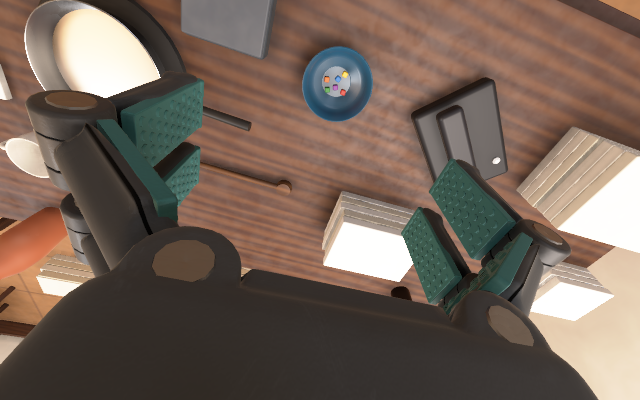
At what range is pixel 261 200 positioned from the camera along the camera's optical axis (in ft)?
2.625

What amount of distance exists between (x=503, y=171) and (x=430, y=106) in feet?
0.897

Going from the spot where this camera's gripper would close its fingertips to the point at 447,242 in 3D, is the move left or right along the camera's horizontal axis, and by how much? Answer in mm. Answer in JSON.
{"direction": "right", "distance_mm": 58}

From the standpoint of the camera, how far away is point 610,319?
67.91 inches

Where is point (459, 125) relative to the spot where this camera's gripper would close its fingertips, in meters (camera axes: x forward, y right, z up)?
(0.450, 0.307, 0.149)

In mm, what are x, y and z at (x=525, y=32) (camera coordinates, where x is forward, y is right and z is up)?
(545, 426, 347)

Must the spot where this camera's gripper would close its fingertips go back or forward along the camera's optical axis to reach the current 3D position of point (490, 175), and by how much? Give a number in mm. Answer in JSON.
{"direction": "forward", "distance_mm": 561}

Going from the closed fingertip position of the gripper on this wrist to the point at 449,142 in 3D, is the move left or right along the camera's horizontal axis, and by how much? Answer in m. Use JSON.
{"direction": "right", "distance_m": 0.296}

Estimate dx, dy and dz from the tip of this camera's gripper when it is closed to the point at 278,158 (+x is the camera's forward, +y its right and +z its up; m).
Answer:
(0.590, -0.114, 0.099)

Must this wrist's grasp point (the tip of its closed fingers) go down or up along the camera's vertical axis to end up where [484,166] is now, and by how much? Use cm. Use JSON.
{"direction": "up", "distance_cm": 7.1}

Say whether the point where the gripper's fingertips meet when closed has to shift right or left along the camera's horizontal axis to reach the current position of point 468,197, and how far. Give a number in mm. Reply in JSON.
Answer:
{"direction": "right", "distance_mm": 60}

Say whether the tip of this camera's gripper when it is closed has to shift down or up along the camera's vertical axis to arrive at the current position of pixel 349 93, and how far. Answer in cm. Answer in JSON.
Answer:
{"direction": "up", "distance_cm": 23.2}

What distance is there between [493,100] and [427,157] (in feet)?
0.589

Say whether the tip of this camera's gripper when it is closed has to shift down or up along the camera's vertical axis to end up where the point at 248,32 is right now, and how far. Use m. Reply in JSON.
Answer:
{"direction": "up", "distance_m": 0.301}

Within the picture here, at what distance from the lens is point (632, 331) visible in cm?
161.4

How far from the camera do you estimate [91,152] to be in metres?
0.056

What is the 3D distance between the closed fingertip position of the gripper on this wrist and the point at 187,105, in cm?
6.2

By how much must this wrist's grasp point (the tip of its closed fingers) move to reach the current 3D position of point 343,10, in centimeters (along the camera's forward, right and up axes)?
(39.9, 4.7, 36.5)

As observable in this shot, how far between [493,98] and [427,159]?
0.186 meters

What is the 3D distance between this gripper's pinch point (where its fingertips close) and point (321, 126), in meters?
0.563
